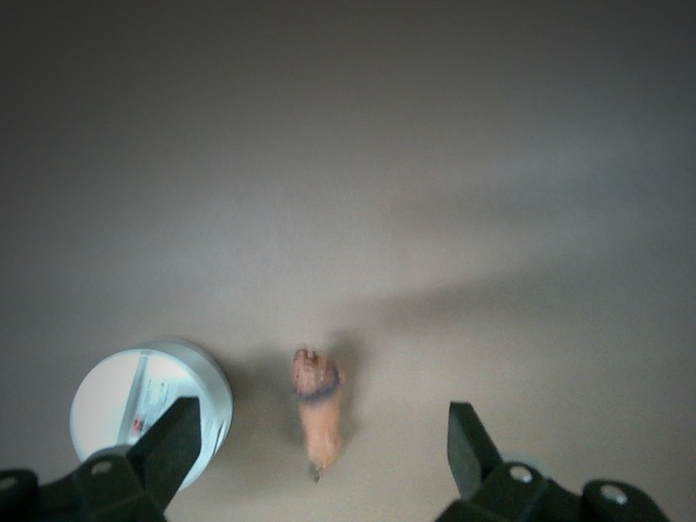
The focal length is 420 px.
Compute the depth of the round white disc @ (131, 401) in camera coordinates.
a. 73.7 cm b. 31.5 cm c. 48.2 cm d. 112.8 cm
b
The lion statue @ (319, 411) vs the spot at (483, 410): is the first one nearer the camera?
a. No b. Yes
b
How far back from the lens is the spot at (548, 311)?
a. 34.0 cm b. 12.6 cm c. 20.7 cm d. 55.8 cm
a
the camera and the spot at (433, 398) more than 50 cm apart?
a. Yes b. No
b
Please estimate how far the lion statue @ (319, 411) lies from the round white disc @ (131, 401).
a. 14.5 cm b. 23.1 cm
a
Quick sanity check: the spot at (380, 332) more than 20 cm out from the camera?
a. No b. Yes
b
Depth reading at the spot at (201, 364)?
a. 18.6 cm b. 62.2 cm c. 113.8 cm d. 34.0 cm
d
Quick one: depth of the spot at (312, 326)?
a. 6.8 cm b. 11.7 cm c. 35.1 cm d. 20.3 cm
c
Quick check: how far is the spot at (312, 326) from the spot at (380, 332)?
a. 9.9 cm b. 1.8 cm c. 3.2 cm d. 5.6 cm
d
